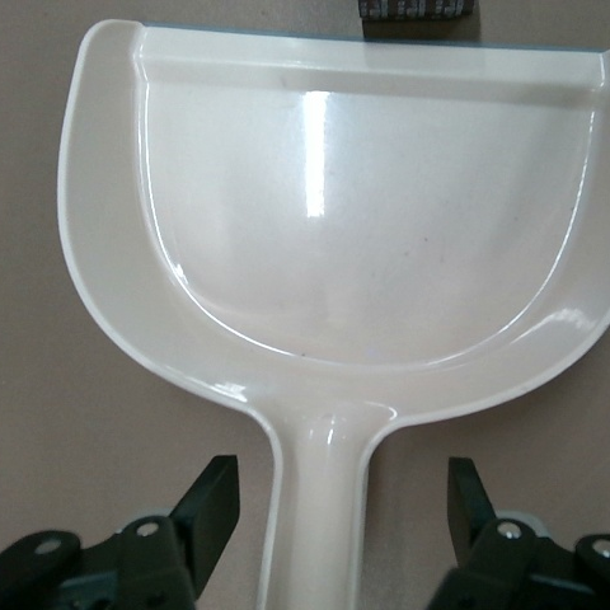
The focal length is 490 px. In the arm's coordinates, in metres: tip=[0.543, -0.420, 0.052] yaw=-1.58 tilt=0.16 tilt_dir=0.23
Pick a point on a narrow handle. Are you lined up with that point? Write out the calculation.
Narrow handle: pixel (313, 549)
Where the gripper would land: (341, 496)
Error right in the image: about -0.008 m
Error up in the image: about -0.012 m
Image right, in the arm's axes = (cos(yaw), sin(yaw)) = (cos(-1.58), sin(-1.58)) = (-0.009, -1.000)
Image up, in the arm's axes = (-sin(yaw), cos(yaw)) = (1.000, -0.009)
Move = error right * image right + error up * image up = -0.008 * (-0.009, -1.000) + (-0.012) * (1.000, -0.009) = (-0.012, 0.008) m
Goal = tip + move = (0.543, -0.420) + (-0.012, 0.008) = (0.531, -0.412) m
Distance to move = sqrt((-0.012)^2 + 0.008^2) = 0.014 m
Lined up (within 0.02 m)? 0.014 < 0.02, so yes
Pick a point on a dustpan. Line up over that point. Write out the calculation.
Dustpan: pixel (352, 240)
Where the gripper would land: (341, 496)
Error right in the image: about 0.000 m
Error up in the image: about 0.096 m
Image right, in the arm's axes = (cos(yaw), sin(yaw)) = (cos(-1.58), sin(-1.58)) = (-0.009, -1.000)
Image up, in the arm's axes = (-sin(yaw), cos(yaw)) = (1.000, -0.009)
Move = error right * image right + error up * image up = 0.000 * (-0.009, -1.000) + 0.096 * (1.000, -0.009) = (0.096, -0.001) m
Goal = tip + move = (0.543, -0.420) + (0.096, -0.001) = (0.639, -0.421) m
Distance to move = sqrt(0.096^2 + (-0.001)^2) = 0.096 m
Lined up already (within 0.02 m)? 0.096 >= 0.02, so no
